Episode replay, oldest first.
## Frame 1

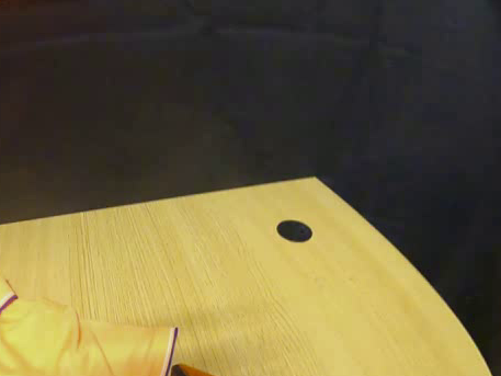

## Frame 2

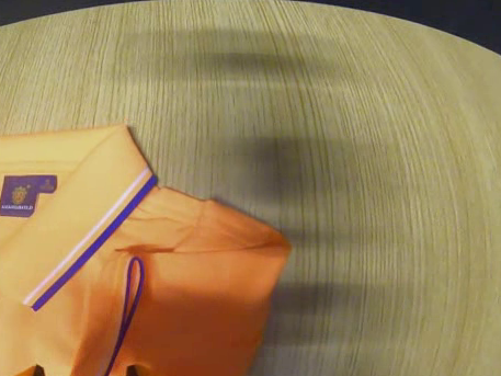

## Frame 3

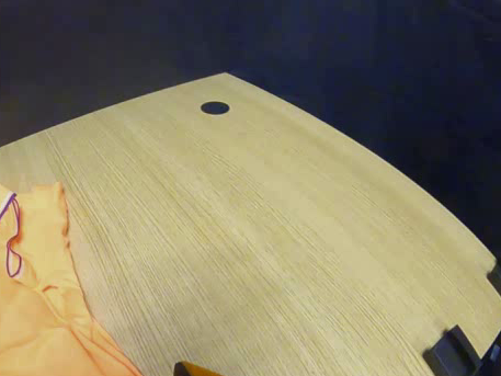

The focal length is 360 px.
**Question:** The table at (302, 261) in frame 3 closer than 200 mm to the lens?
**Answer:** No

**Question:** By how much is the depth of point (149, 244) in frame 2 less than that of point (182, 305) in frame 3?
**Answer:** 137 mm

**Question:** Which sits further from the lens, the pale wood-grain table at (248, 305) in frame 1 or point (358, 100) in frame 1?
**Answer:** Point (358, 100) in frame 1

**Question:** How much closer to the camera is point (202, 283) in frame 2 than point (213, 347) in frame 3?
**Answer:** 117 mm

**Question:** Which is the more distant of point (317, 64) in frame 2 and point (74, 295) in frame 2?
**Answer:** Point (317, 64) in frame 2

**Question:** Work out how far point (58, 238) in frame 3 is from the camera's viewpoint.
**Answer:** 355 mm

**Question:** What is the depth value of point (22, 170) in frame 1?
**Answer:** 429 mm

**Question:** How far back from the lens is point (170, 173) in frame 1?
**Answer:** 550 mm

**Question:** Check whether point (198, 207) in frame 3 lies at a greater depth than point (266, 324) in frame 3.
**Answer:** Yes

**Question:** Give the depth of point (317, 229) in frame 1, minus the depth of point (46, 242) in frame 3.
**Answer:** 176 mm

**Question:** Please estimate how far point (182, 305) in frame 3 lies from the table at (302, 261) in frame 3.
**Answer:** 138 mm

